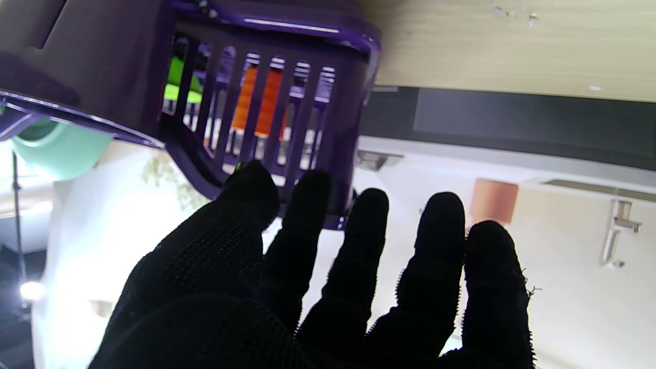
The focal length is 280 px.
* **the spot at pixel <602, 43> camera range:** 262 mm
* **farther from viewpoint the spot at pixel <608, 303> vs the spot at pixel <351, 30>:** The spot at pixel <608, 303>
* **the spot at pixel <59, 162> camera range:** 257 mm
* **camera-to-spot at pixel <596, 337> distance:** 443 mm
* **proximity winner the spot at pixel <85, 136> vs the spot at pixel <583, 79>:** The spot at pixel <85, 136>
